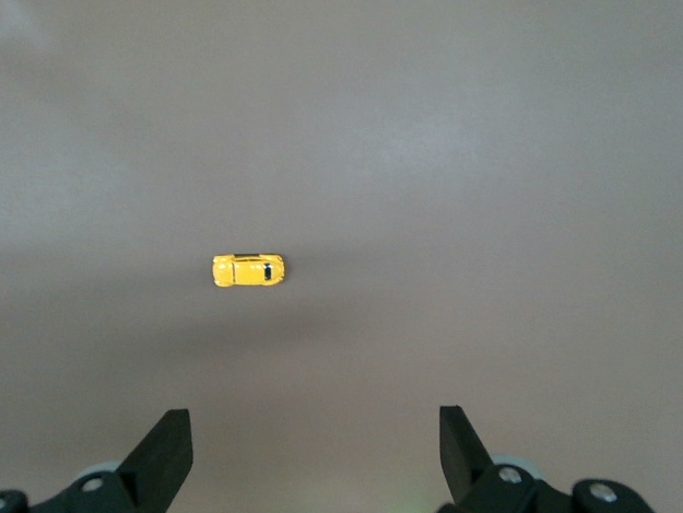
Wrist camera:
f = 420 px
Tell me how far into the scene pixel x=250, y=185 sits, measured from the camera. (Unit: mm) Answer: Depth: 628 millimeters.
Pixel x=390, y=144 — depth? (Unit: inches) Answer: Pixel x=390, y=144 sits about 24 inches away.
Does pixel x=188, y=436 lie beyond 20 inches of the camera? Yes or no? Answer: no
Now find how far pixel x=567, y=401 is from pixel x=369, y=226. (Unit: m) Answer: I'd say 0.42 meters.
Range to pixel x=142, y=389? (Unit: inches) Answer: About 27 inches.
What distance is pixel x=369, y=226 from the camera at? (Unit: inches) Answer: Approximately 25 inches.
